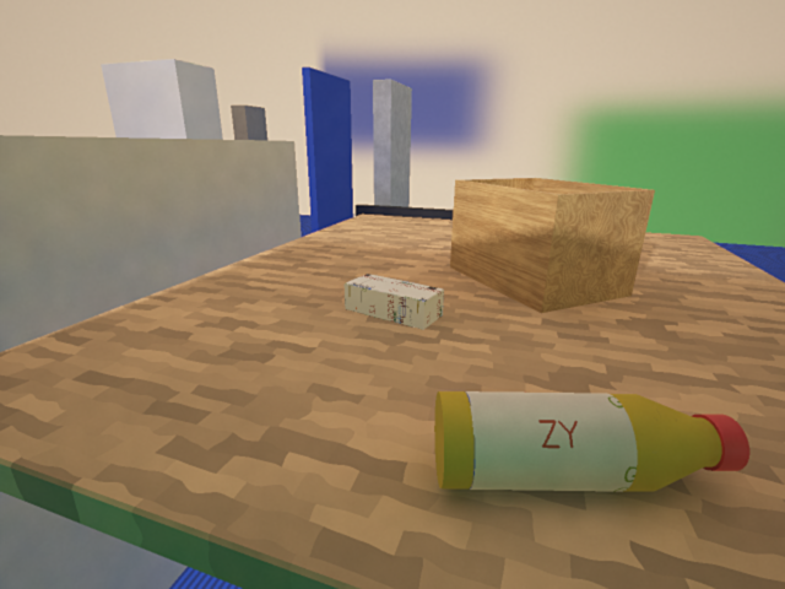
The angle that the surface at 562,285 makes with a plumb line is 0 degrees.
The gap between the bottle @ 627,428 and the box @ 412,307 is 17.2 cm.
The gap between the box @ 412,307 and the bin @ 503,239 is 10.9 cm.
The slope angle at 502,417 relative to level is 26 degrees.
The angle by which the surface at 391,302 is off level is 90 degrees.
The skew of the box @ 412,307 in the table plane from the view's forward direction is 58 degrees.
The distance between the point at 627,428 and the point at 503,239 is 33.6 cm.
